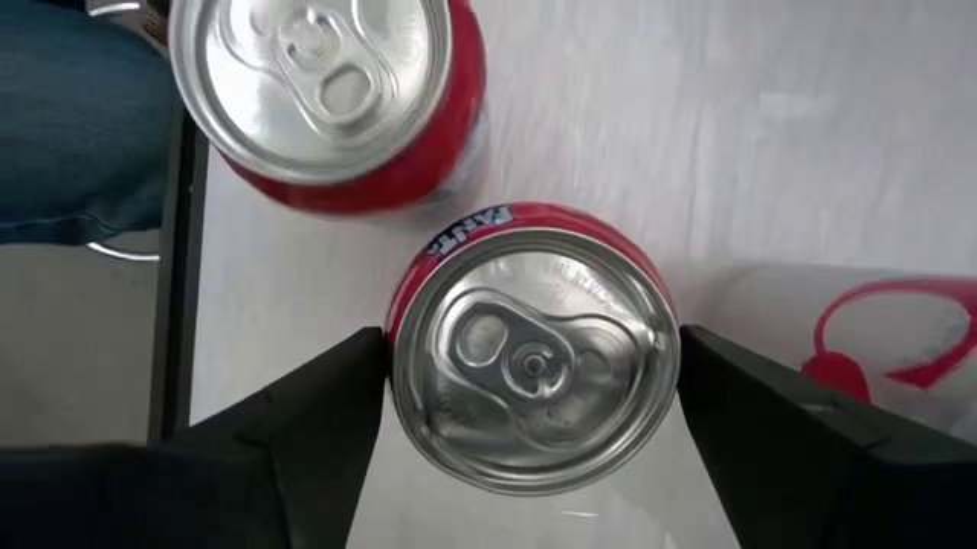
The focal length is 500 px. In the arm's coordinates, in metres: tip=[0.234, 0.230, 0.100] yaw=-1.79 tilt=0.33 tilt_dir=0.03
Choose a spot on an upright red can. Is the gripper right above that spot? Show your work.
Upright red can: at (525, 351)
Spot straight below the gripper: (532, 359)
Gap right in the picture ≈ -0.002 m
Gap up in the picture ≈ 0.004 m
Picture right, in the arm's axes = (cos(yaw), sin(yaw)) = (cos(-1.79), sin(-1.79)) = (-0.217, -0.976)
Picture up, in the arm's axes = (-sin(yaw), cos(yaw)) = (0.976, -0.217)
Move = gap right * picture right + gap up * picture up = -0.002 * (-0.217, -0.976) + 0.004 * (0.976, -0.217) = (0.004, 0.001) m
Target = tip + move = (0.234, 0.230) + (0.004, 0.001) = (0.238, 0.231) m
Distance to move = sqrt(0.004^2 + 0.001^2) = 0.004 m
Lined up (within 0.02 m)? 0.004 < 0.02, so yes
